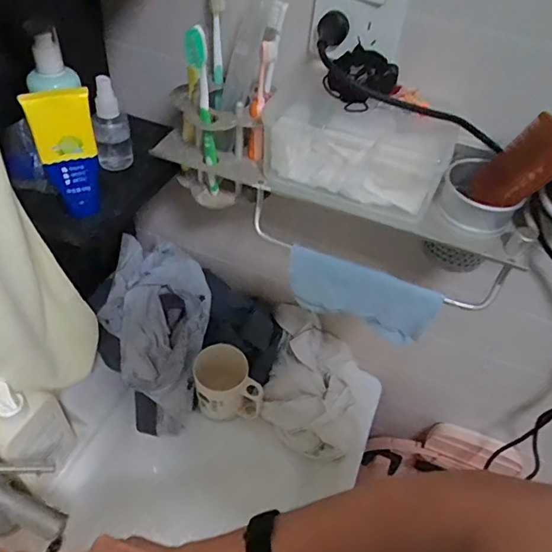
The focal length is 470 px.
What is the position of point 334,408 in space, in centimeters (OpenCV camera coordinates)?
(8.7, 19.5, 69.6)

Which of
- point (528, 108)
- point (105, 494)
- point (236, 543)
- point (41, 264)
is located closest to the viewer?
point (236, 543)

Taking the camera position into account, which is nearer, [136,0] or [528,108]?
[528,108]

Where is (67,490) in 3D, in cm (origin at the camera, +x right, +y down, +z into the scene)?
(-31.6, 32.4, 71.8)

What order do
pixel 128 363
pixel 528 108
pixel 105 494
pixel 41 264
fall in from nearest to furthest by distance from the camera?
pixel 528 108 < pixel 41 264 < pixel 128 363 < pixel 105 494

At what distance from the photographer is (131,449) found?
2.486 ft

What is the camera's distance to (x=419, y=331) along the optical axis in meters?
0.507

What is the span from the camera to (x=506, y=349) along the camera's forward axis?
65.2 cm

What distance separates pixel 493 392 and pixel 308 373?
279mm

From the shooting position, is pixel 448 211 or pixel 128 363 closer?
pixel 448 211

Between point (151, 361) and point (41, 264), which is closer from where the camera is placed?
point (41, 264)

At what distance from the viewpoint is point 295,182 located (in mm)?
488

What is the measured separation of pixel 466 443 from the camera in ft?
2.565

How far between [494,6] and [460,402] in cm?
55.5

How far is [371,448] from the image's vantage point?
0.869 metres

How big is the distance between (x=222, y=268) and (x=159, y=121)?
259 mm

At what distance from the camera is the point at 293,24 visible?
1.539 ft

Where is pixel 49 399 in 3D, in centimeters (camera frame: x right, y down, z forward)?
(-28.6, 15.6, 59.8)

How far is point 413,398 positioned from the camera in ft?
2.592

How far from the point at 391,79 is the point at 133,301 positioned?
457 mm

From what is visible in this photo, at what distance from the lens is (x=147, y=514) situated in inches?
30.45

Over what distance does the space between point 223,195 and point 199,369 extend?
0.361 metres

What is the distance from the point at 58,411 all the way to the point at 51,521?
0.137 m
